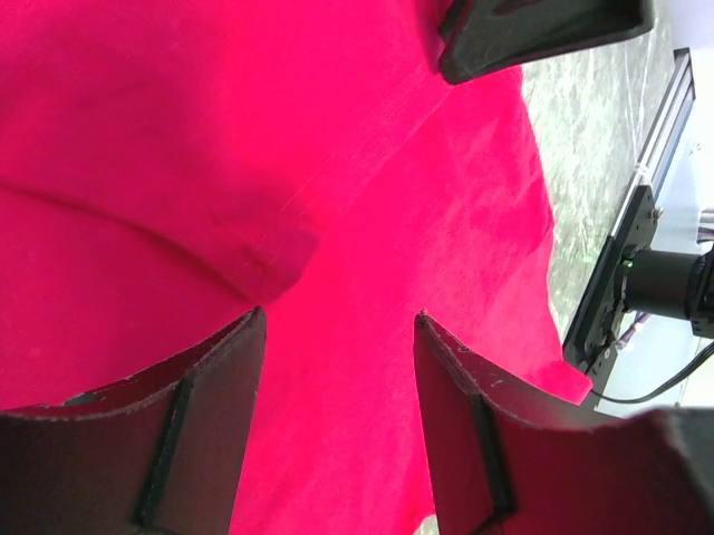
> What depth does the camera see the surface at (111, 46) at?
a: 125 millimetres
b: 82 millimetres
a: 125 millimetres
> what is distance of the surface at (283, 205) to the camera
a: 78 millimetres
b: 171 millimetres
b: 171 millimetres
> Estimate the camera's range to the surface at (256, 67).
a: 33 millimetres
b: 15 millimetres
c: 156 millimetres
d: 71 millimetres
c: 156 millimetres
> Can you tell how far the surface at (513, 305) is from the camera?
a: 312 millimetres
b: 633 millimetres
a: 312 millimetres
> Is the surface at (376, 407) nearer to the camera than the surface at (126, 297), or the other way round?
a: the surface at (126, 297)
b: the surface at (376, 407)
a: the surface at (126, 297)
